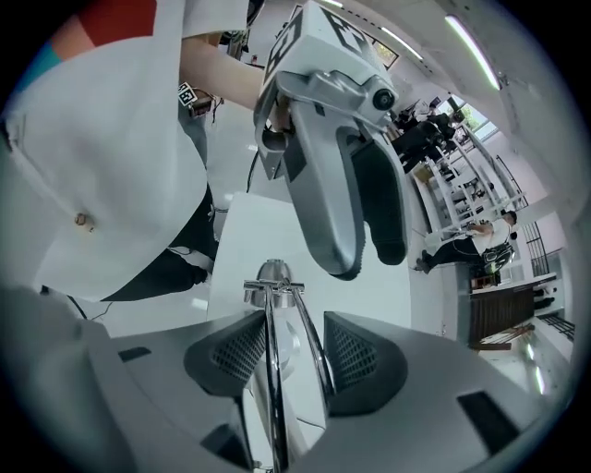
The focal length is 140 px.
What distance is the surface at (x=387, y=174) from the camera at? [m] Somewhere near 0.103 meters.
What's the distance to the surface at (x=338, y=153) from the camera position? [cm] Its depth is about 7.5 centimeters.
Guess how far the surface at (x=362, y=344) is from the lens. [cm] I'd estimate 4.7 centimeters.
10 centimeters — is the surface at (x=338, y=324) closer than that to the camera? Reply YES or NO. YES
